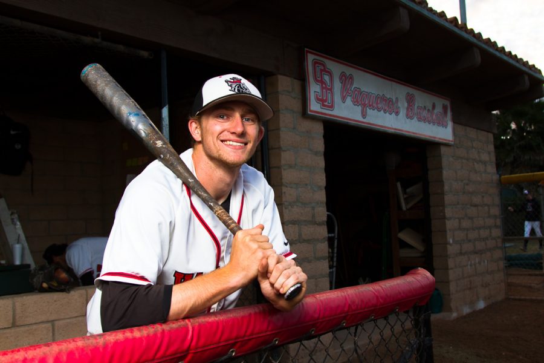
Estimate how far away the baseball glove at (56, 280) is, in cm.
340.6
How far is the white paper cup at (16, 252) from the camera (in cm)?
485.5
